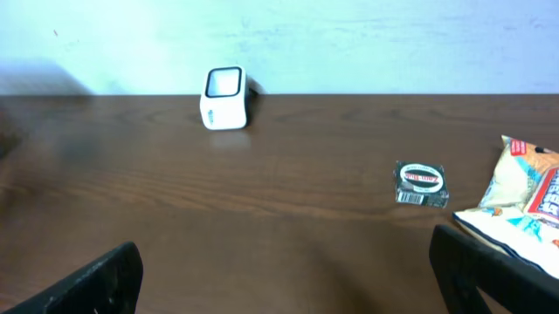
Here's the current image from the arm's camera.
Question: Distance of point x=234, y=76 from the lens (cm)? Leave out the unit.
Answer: 56.1

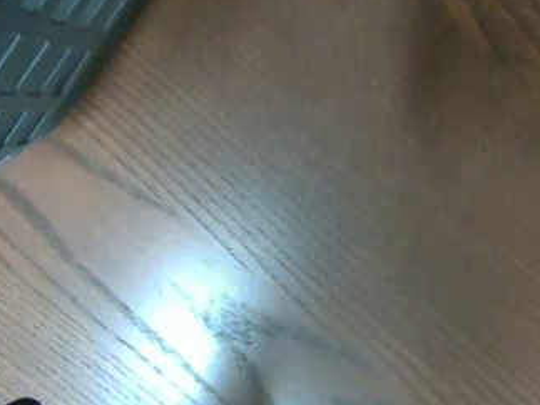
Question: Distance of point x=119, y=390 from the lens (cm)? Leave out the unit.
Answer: 35.0

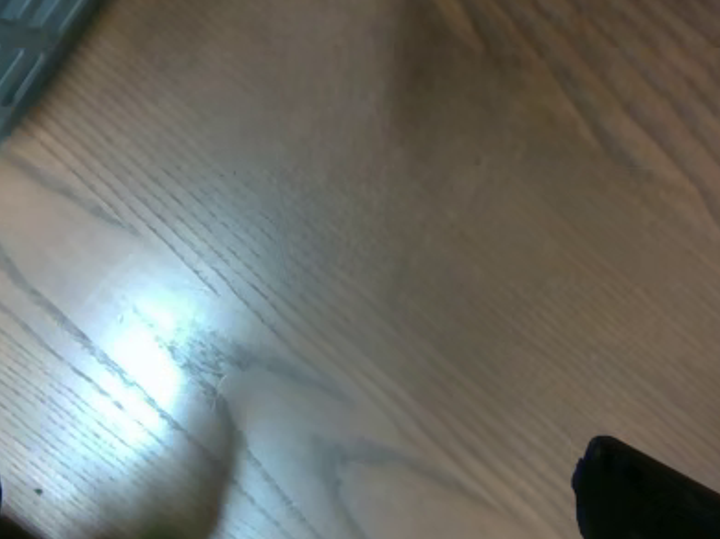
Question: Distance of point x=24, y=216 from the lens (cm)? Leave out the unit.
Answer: 30.6

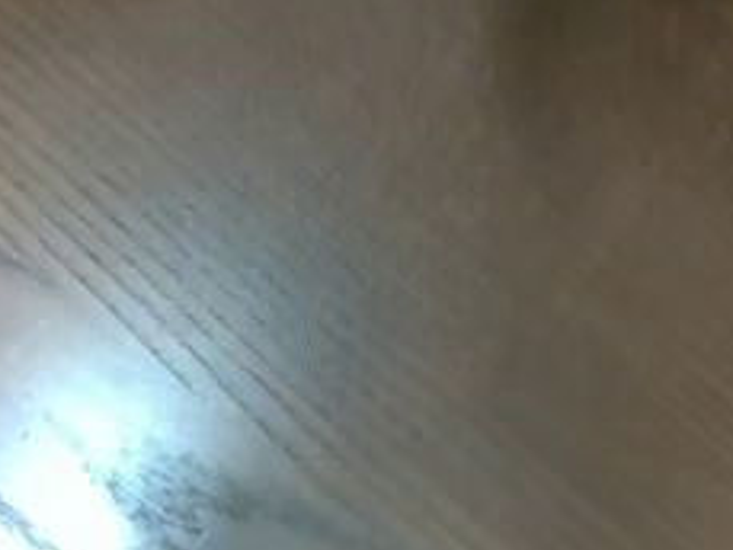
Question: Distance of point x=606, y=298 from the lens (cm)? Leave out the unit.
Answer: 31.7

